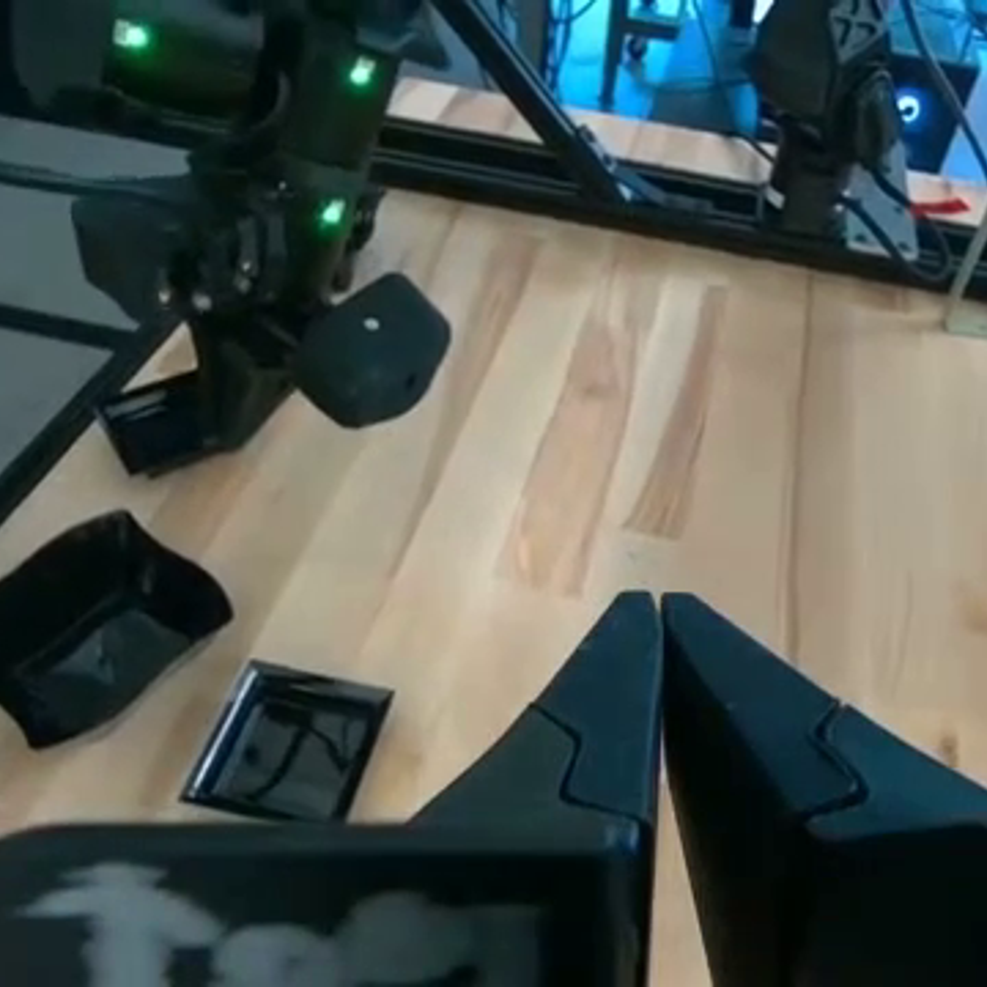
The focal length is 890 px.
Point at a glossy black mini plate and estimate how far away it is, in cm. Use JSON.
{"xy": [283, 758], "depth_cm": 34.5}
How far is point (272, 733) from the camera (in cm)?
35.1
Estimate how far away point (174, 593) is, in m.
0.374
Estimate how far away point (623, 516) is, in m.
0.460
